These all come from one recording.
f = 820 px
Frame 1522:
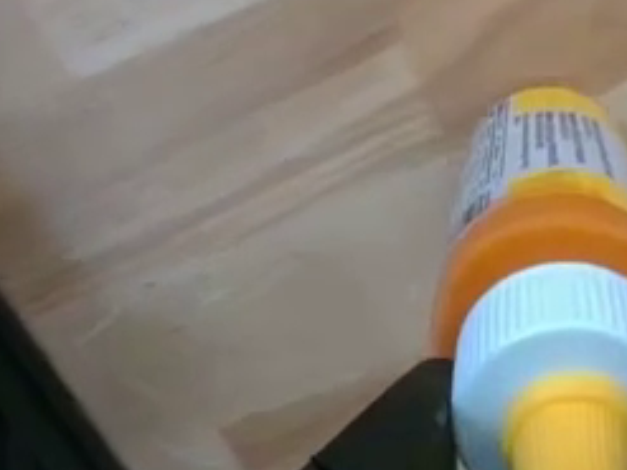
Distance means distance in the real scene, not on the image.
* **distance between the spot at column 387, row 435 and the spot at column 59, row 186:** 14 centimetres
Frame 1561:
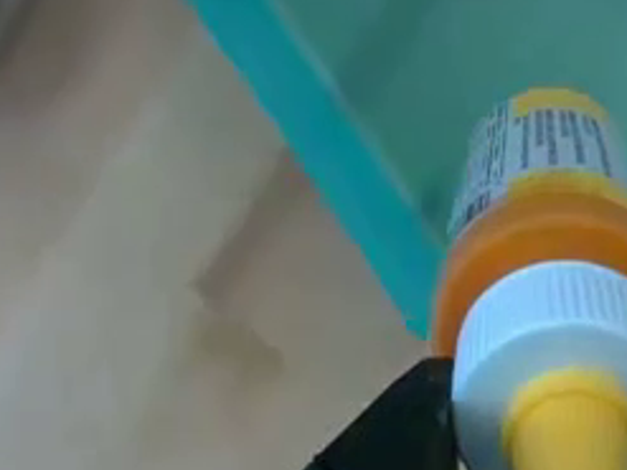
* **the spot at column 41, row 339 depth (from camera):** 30 centimetres
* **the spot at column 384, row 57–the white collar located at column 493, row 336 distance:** 19 centimetres
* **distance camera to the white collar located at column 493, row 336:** 9 centimetres
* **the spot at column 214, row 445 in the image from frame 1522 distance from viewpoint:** 22 centimetres
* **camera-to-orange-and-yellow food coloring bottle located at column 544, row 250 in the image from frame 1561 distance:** 10 centimetres
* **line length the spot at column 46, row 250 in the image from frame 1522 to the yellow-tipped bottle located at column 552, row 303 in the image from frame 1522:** 15 centimetres
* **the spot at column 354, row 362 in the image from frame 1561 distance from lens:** 28 centimetres
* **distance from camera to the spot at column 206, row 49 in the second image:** 28 centimetres
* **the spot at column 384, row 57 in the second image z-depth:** 26 centimetres
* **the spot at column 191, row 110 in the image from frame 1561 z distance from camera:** 28 centimetres
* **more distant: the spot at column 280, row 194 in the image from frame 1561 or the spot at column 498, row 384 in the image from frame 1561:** The spot at column 280, row 194 in the image from frame 1561
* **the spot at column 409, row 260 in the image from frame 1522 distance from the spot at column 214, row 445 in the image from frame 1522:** 7 centimetres
